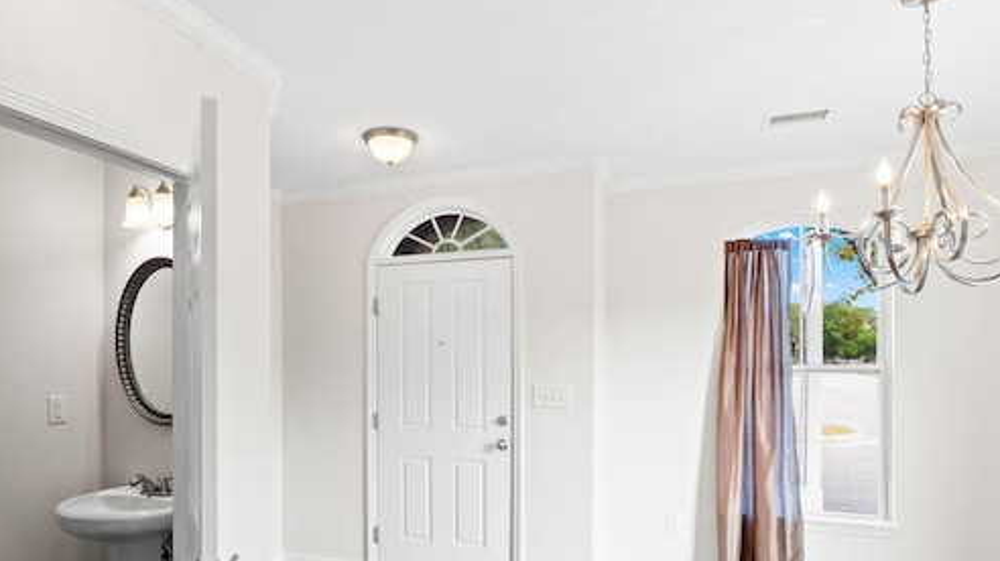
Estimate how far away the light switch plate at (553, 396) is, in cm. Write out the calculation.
Edge pixels: (530, 396), (572, 396)
True span ≈ 24.4 cm
Span in pixels = 572 - 530 = 42 px
Focal length ≈ 610 px
Depth = focal length * true span / span in pixels = 610 * 24.4 / 42 = 354.4 cm
